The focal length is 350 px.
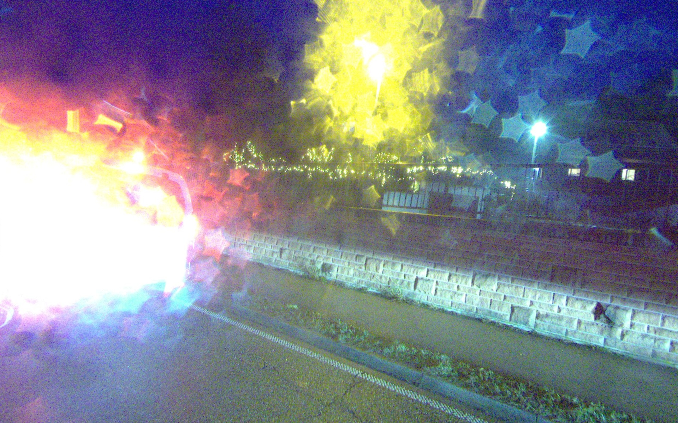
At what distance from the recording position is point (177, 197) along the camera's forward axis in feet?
14.3

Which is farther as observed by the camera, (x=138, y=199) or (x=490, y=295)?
(x=490, y=295)

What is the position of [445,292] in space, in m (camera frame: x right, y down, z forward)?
(1.96, 1.27, 6.47)

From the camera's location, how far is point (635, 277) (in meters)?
5.09

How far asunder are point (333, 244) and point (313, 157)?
1341 cm

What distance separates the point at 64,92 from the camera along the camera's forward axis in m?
3.17

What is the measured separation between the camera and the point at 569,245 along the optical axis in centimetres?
555

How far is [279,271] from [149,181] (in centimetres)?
482

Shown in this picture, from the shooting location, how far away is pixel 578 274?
17.8 ft

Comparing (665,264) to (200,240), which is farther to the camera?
(665,264)

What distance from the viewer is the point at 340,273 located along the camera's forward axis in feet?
25.3

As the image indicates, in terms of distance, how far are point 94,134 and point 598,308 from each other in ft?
22.8

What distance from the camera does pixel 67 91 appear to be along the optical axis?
10.5 ft

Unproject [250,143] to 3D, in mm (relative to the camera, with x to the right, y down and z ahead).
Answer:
(-5529, -4601, 21391)

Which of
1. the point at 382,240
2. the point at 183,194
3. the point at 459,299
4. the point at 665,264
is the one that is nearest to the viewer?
the point at 183,194

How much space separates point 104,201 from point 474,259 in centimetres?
560

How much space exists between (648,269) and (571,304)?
3.64ft

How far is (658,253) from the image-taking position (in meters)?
4.99

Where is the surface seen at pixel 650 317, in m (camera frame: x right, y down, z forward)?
(4.41, 1.33, 4.95)

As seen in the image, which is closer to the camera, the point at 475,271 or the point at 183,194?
the point at 183,194

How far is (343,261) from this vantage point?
7.71 metres

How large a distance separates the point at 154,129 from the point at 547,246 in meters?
5.93

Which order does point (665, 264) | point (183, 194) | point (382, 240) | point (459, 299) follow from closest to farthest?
point (183, 194), point (665, 264), point (459, 299), point (382, 240)
